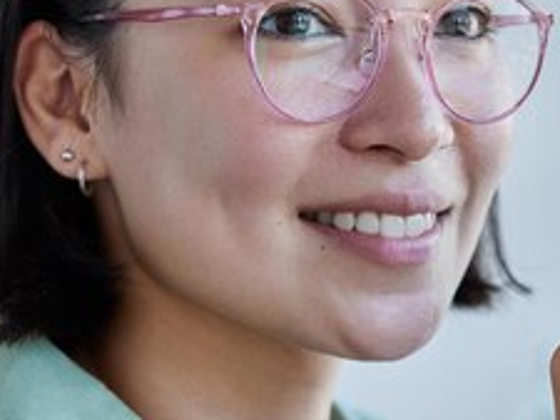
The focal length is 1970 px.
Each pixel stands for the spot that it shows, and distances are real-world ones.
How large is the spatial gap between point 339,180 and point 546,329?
1400 mm

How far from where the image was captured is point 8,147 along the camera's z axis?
0.98 metres

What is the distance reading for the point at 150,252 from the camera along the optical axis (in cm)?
92

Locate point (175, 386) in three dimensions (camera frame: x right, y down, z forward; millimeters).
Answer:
(-49, 84, 936)

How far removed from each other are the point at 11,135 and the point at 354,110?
8.2 inches

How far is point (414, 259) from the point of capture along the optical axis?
0.87m

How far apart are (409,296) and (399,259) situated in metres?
0.02

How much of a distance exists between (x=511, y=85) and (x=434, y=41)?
6 cm

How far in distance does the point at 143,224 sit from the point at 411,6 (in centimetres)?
16

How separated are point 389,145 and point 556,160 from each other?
55.7 inches

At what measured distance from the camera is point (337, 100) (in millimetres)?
847

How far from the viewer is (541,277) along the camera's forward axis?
2.20 m

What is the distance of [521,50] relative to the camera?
37.3 inches

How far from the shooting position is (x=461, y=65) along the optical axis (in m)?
0.89

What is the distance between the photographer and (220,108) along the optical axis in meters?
0.86

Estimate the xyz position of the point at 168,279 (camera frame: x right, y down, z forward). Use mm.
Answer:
(-51, 32, 910)

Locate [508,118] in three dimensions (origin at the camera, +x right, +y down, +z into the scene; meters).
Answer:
(0.11, -0.04, 0.91)

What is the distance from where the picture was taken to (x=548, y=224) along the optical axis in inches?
87.9
